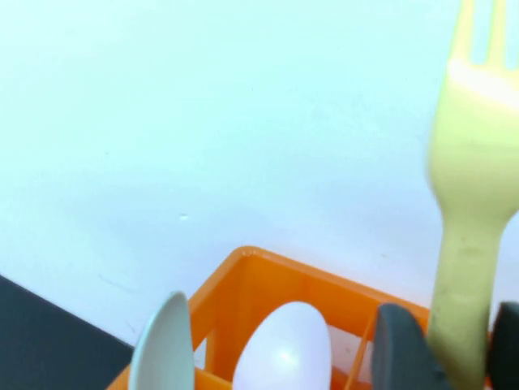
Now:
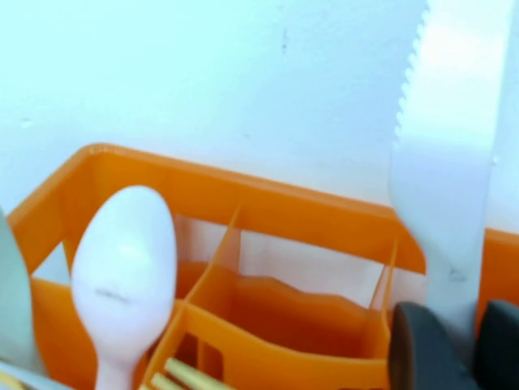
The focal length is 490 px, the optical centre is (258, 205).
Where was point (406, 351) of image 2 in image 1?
on the gripper
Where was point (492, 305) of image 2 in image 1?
on the gripper
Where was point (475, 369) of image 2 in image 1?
on the gripper
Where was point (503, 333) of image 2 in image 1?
on the gripper
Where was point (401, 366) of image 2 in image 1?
on the gripper
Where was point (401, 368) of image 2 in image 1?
on the gripper
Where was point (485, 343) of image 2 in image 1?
on the gripper
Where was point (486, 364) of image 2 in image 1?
on the gripper
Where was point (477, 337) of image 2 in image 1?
on the gripper
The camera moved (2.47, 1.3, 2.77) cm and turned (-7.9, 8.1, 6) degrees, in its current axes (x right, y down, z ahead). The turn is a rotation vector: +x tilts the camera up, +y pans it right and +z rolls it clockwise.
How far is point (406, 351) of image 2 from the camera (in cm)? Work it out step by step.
Match in image 1: it moves with the camera, so can't triangulate
Estimated depth ≈ 9.7 cm
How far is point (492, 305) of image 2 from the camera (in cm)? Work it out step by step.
Match in image 1: it moves with the camera, so can't triangulate
Estimated depth ≈ 11.3 cm
